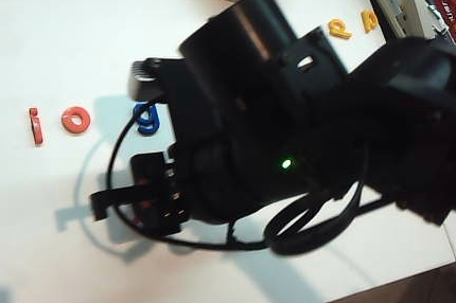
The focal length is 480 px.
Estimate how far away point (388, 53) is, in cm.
22.4
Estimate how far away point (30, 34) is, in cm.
44.7
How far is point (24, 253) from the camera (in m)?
0.381
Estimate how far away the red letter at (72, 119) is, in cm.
42.7
